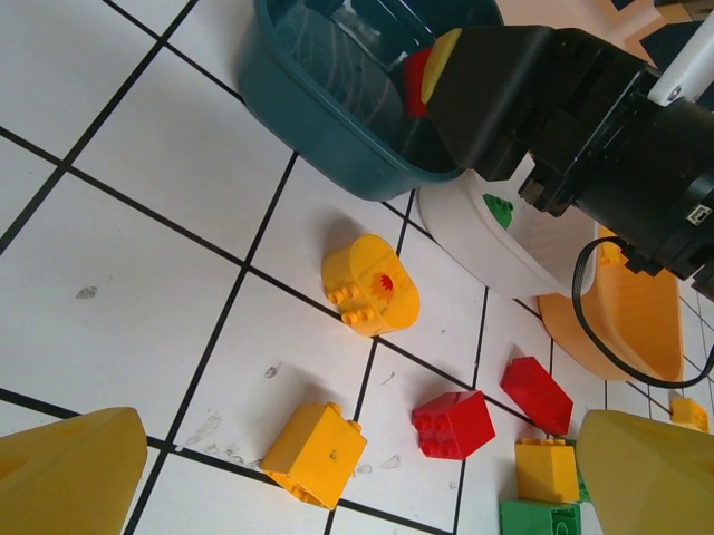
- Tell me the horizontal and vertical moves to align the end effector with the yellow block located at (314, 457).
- 22 mm left / 103 mm down
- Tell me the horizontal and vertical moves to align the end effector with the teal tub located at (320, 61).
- 28 mm left / 66 mm up
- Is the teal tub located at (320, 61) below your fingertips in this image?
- no
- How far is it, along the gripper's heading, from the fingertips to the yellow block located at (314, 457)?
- 81 mm
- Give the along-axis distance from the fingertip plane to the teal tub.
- 291 mm
